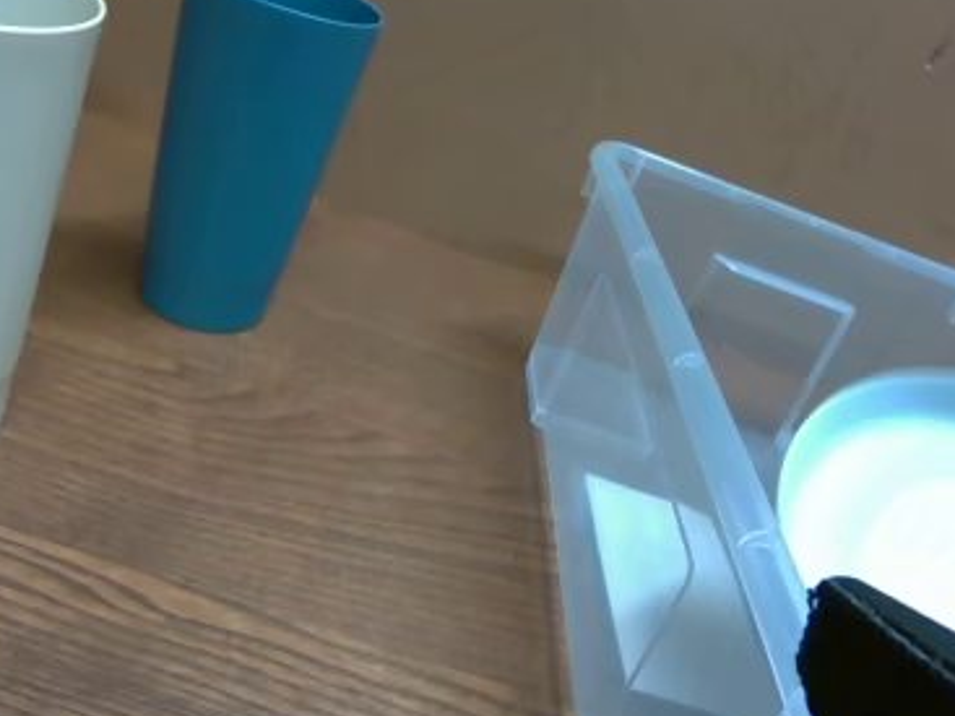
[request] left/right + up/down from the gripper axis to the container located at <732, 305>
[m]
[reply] 0.193 to the right, 0.142 down
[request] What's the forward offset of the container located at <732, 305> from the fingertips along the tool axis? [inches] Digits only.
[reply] 14.5
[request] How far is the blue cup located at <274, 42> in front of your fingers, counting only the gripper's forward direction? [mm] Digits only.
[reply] 281
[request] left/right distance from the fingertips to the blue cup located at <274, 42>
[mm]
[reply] 49 to the left
